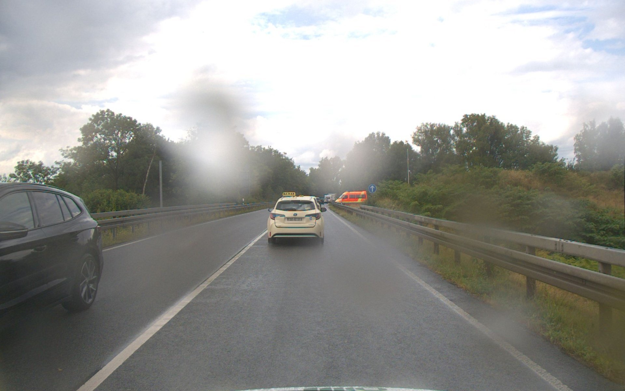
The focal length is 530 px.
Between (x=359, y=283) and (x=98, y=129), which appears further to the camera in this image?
(x=98, y=129)

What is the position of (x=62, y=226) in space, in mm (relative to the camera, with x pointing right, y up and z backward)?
(-2945, -380, -6080)

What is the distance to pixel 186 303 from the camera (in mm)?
7370

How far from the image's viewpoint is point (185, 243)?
54.1ft

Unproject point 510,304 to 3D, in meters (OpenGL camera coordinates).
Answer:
(2.62, -1.45, -7.14)

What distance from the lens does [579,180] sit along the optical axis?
58.8m

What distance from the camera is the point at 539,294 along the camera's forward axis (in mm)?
8391

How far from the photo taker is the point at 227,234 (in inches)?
799

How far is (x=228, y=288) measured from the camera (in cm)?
871

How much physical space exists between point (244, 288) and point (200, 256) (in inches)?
197

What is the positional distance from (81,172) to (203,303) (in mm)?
71244

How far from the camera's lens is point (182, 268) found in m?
11.0

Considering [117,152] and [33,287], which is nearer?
[33,287]

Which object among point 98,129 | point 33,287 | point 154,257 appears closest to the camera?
point 33,287

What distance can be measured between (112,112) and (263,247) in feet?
190

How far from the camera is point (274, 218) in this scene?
50.6ft

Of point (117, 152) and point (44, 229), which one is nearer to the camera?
point (44, 229)

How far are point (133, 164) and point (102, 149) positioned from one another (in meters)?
3.90

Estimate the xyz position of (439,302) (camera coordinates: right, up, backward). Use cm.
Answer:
(175, -150, -753)

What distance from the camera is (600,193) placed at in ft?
190

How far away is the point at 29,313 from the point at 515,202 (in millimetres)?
29491

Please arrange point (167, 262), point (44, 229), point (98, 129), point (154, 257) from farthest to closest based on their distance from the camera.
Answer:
1. point (98, 129)
2. point (154, 257)
3. point (167, 262)
4. point (44, 229)

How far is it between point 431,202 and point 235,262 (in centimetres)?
1634
